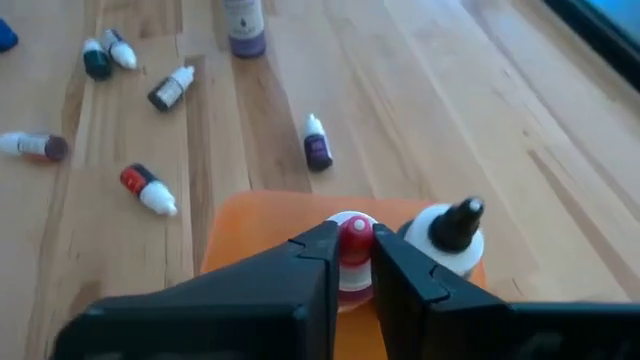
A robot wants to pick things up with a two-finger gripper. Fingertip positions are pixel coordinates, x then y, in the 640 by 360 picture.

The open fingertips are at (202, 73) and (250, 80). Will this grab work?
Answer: No

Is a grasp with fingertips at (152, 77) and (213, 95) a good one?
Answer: Yes

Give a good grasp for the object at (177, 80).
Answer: [[152, 118], [202, 67]]

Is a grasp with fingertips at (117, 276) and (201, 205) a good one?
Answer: No

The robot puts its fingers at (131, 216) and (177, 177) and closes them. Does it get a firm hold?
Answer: Yes

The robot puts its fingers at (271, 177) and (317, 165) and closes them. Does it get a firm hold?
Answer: No

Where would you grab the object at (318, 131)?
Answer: [[290, 150], [338, 141]]

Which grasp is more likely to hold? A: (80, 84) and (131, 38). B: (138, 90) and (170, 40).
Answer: A

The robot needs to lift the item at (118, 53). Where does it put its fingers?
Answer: [[76, 73], [142, 47]]

